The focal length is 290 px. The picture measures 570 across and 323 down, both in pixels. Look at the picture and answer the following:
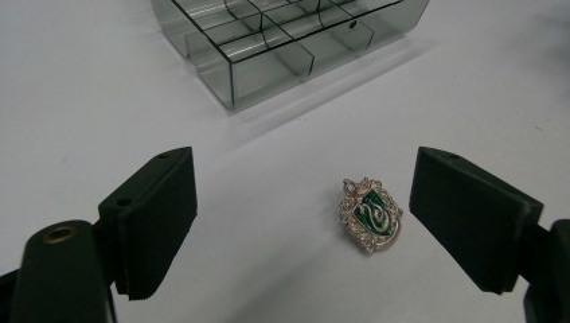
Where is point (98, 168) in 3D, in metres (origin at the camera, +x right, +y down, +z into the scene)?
(-0.103, 0.004, 0.161)

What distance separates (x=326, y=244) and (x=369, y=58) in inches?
6.35

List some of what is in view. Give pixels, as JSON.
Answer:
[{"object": "clear divided organiser box", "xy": [282, 34]}]

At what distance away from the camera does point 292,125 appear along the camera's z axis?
190 mm

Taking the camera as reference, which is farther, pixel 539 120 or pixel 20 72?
pixel 539 120

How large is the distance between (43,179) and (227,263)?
11.0 centimetres

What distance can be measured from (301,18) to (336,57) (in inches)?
2.42

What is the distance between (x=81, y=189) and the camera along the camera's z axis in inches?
6.05

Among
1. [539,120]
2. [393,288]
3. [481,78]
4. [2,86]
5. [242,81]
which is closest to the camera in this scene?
[393,288]

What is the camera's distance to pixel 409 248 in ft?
0.499

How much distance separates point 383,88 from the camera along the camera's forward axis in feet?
0.720

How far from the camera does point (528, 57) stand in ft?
0.858

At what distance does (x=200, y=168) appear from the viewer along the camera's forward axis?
0.547 ft

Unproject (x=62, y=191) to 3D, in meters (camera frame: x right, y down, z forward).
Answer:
(-0.117, 0.016, 0.152)

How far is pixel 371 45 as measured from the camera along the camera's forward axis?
9.00 inches

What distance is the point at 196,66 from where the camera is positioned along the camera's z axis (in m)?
0.201

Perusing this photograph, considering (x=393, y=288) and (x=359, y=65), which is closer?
(x=393, y=288)

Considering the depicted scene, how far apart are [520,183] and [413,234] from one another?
0.288 ft
